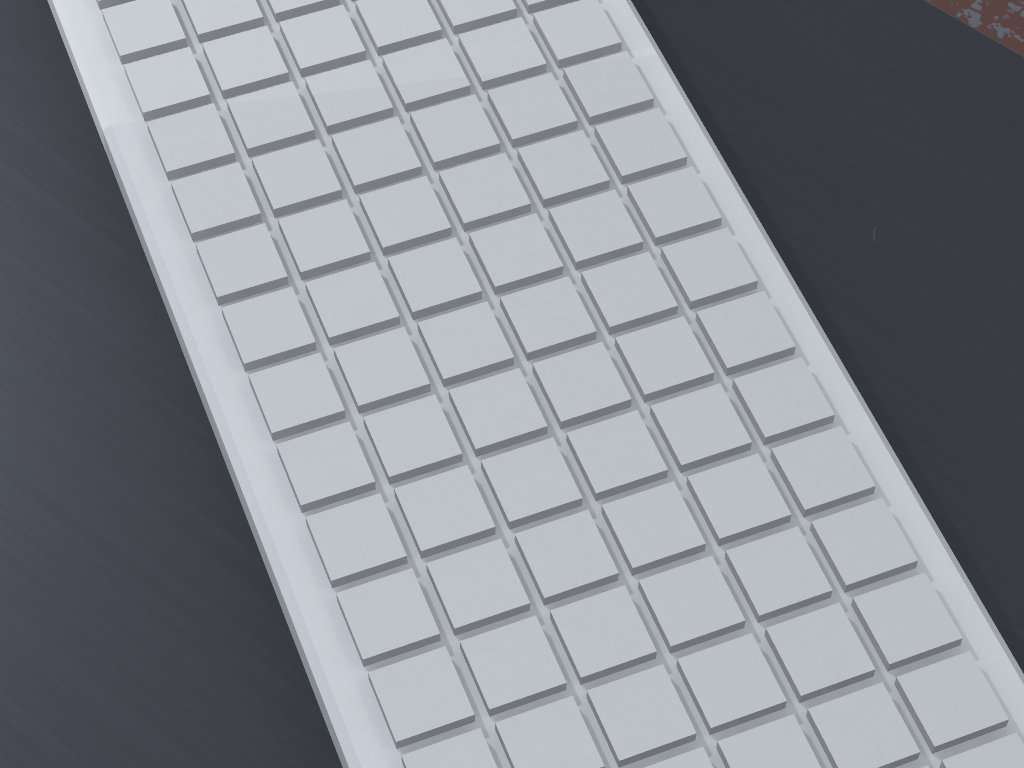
Estimate depth: the keyboard at column 529, row 397.
[A] 11 in [B] 19 in
Answer: B
depth of the surface at column 427, row 703
[A] 137 in [B] 35 in [C] 18 in [D] 69 in
Answer: C
How far off is the surface at column 753, row 767 from whoever took this picture?
[A] 26 in [B] 17 in [C] 12 in [D] 38 in
Answer: B
Need the farther of the surface at column 738, row 582 and the surface at column 862, row 87 from the camera.
[A] the surface at column 862, row 87 [B] the surface at column 738, row 582
Answer: A
How far does the surface at column 427, row 703 sit from the keyboard at column 529, row 397?
[A] 3 in [B] 2 in
Answer: A
Quick one: the surface at column 963, row 766 or the surface at column 431, row 106, which is farther out from the camera?
[A] the surface at column 963, row 766 [B] the surface at column 431, row 106
Answer: B
Is the surface at column 100, row 465 nearer than 8 in to the camera or not?
[A] Yes [B] No
Answer: B
